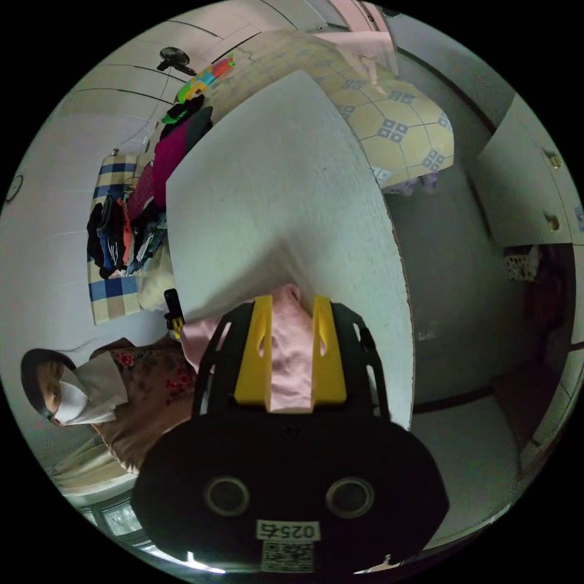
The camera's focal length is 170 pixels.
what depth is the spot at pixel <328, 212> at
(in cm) Estimated at 16.3 cm.
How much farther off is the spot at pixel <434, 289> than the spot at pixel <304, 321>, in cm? Looks like 53.2 cm.
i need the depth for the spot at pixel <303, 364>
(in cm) Close to 19.8 cm.
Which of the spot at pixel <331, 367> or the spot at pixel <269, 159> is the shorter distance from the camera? That's the spot at pixel <331, 367>.
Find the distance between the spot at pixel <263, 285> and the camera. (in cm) The depth is 21.6 cm.
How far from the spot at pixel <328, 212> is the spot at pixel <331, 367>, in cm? About 15.2 cm.
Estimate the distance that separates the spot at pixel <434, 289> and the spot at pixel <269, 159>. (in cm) Best guess: 95.2 cm.
